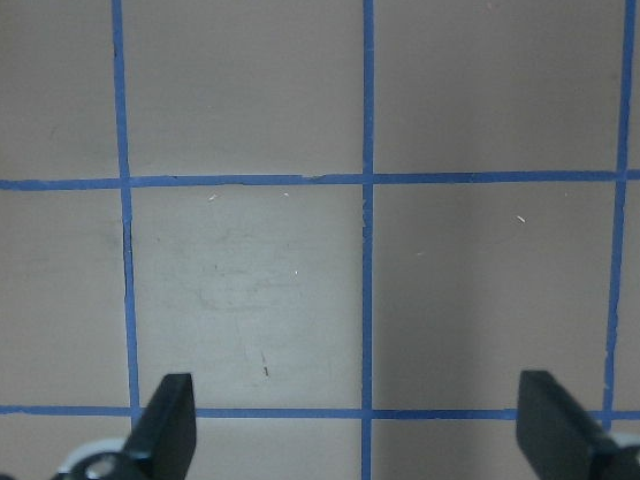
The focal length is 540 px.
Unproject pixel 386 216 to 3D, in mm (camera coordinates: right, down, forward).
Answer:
(64, -22, 522)

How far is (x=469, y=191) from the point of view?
0.516 metres

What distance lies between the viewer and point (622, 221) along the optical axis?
1.681 feet

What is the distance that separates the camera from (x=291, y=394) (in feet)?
1.776

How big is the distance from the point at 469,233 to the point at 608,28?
22.4 centimetres

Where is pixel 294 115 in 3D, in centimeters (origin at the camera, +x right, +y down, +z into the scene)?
(-2.5, -11.9, 51.7)

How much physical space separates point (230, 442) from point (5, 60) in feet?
1.444

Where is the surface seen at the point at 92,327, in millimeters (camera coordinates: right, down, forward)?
(-231, 89, 544)

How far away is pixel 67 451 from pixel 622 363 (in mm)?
570

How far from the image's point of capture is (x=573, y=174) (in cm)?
51.1

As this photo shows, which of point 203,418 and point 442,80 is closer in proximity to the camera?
point 442,80

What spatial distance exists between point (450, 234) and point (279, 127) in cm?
19.4

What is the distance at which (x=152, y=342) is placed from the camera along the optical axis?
0.543m

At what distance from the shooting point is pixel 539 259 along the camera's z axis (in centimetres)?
51.9

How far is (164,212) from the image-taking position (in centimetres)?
53.1

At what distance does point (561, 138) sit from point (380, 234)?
0.191 metres

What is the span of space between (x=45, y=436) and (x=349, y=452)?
0.318m

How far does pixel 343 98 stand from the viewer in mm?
514

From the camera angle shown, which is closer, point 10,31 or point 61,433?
point 10,31

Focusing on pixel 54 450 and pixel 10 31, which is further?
pixel 54 450

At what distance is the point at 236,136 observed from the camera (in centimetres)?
52.1
